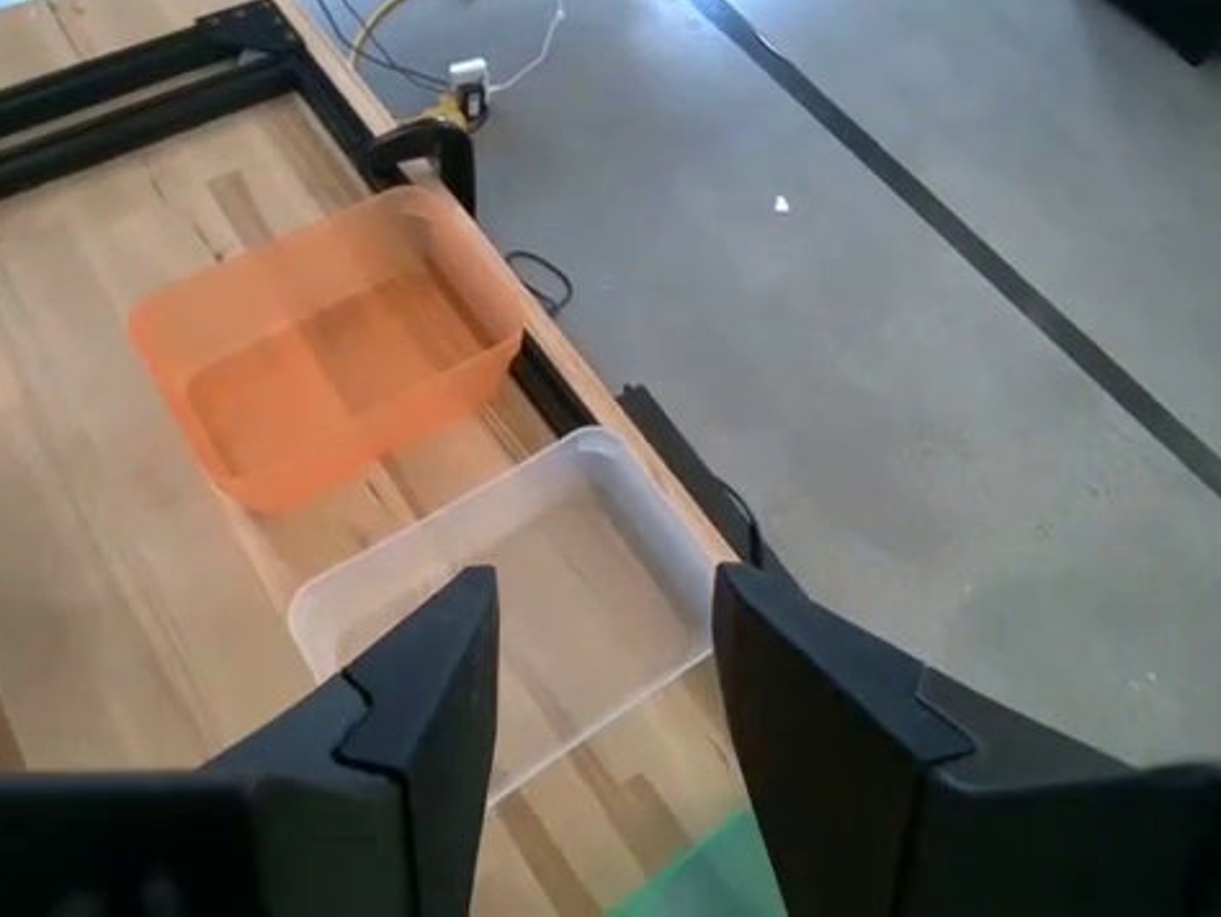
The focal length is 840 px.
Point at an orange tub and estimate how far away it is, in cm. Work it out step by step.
Pixel: (323, 349)
Edges: (286, 239), (400, 446)
Size in pixels = sqrt((400 - 286)^2 + (446 - 239)^2) = 236 px
Physical size ≈ 13.7 cm
Distance = focal length * physical size / size in pixels = 840 * 13.7 / 236 = 48.8 cm
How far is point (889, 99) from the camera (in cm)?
194.0
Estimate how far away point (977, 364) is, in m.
1.616
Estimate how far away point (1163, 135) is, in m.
1.953
